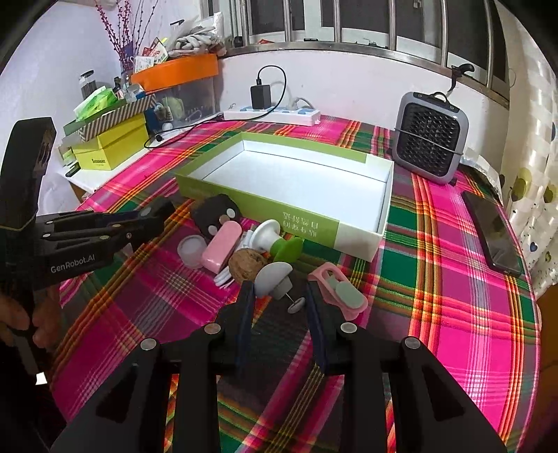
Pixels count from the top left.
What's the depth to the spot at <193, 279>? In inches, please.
6.9 in

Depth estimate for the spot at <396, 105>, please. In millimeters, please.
408 mm

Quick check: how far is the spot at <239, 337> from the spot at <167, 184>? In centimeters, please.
29.1 cm

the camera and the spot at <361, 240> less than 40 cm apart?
yes

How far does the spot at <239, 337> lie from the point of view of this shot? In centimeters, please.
7.8 cm

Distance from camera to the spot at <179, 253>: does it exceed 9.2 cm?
yes

